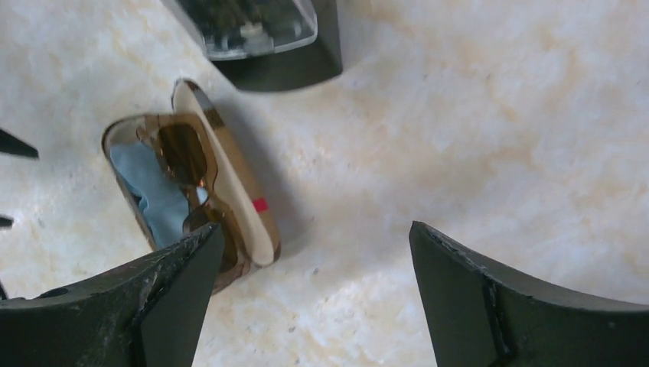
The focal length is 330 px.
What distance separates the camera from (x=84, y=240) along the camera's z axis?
31.9 cm

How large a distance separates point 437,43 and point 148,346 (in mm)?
264

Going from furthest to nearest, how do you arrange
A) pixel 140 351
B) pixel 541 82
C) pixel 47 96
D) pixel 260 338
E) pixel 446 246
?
pixel 47 96
pixel 260 338
pixel 541 82
pixel 446 246
pixel 140 351

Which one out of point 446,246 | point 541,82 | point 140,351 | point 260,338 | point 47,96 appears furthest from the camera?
point 47,96

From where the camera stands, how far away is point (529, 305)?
6.6 centimetres

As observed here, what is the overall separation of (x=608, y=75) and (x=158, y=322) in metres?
0.313

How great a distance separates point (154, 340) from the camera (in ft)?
0.286

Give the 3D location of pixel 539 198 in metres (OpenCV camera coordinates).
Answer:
(0.163, 0.010, 0.248)

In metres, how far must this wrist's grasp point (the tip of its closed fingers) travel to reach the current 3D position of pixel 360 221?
0.128

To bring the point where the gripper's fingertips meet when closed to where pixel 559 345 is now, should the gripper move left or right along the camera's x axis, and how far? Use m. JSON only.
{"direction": "right", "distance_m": 0.045}

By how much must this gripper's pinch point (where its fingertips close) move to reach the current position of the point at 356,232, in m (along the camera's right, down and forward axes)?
(0.030, 0.018, 0.124)

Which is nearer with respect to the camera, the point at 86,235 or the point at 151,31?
the point at 151,31

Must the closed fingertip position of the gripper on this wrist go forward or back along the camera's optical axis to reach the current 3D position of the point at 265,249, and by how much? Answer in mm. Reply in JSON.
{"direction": "forward", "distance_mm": 104}

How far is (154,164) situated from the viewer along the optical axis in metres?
0.260

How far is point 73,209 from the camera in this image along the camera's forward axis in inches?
12.55

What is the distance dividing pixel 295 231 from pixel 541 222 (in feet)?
0.633

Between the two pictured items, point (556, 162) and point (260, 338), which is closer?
point (556, 162)

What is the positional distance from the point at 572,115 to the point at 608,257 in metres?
0.109

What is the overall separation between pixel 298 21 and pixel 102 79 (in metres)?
0.218

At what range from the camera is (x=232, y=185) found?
255 mm

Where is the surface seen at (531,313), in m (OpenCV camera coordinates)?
(0.041, 0.025, 0.065)

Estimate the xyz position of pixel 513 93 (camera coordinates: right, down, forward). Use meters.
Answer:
(0.142, -0.070, 0.248)

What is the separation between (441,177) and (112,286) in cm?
23.3

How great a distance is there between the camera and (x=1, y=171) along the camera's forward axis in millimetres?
331

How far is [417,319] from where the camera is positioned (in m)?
0.269

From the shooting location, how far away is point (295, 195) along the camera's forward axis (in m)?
0.280

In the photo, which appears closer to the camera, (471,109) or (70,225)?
(471,109)
